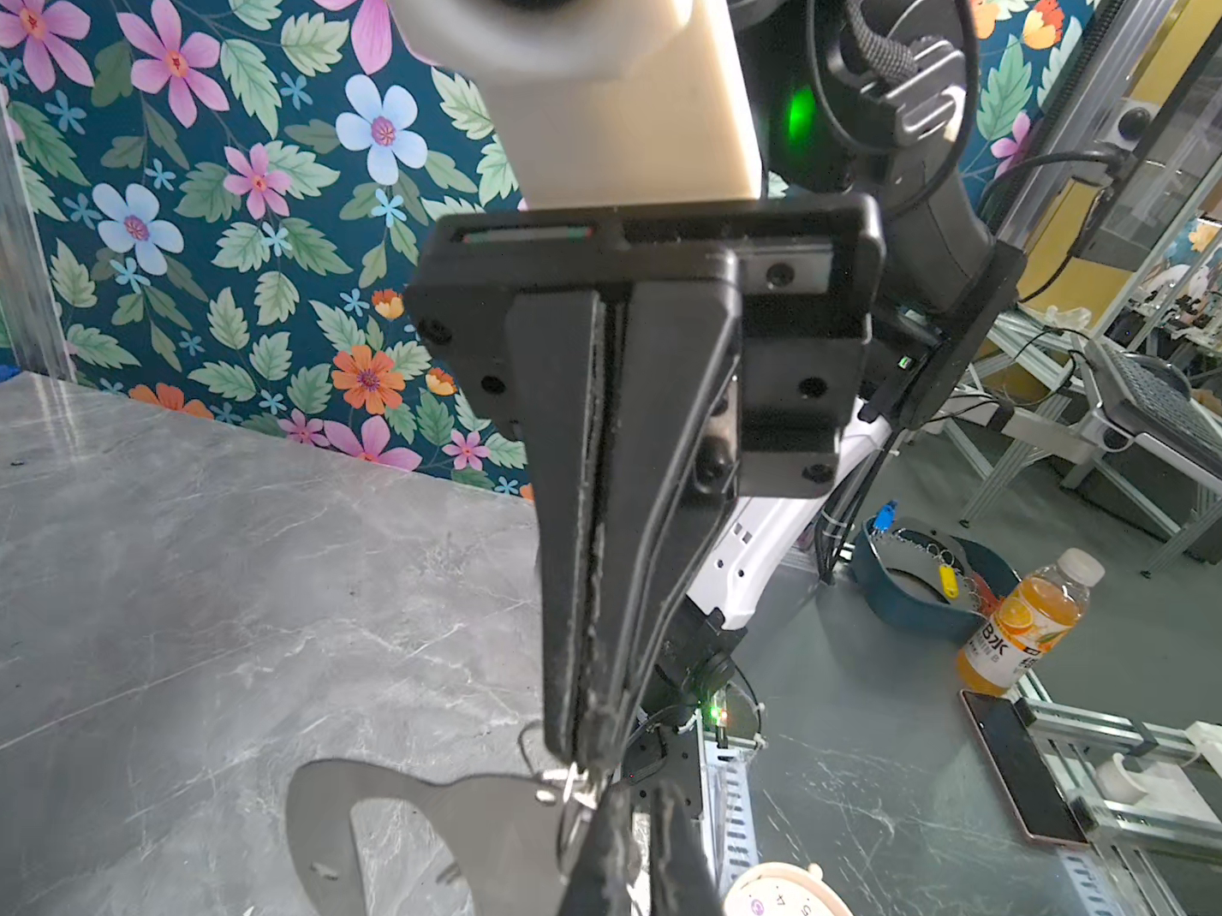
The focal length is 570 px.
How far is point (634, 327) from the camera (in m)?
0.11
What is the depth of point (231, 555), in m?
0.55
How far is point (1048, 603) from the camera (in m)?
0.64
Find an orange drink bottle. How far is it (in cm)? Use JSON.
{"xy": [1046, 607], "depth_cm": 64.4}
